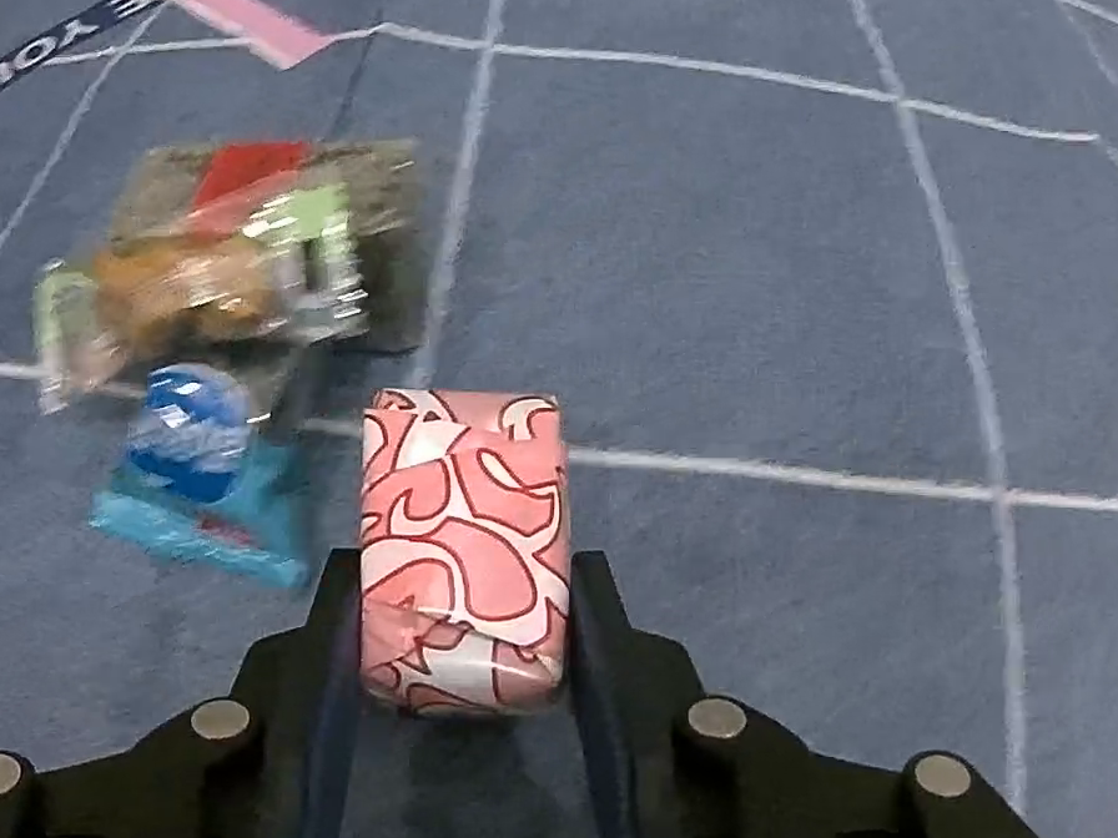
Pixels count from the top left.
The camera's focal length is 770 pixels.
Grasp planning: width of the pink-and-white patterned snack? I need it in mm. Answer: It measures about 30 mm.
Camera-wise, the pink-and-white patterned snack or the red label, which is closer? Answer: I'd say the pink-and-white patterned snack.
Looking at this photo, is the blue packet or the blue checked tablecloth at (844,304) farther from where the picture was taken? Answer: I think the blue checked tablecloth.
What distance is there between the blue checked tablecloth and the blue packet at (207,479)? I need it in mm. Answer: Straight line: 137 mm.
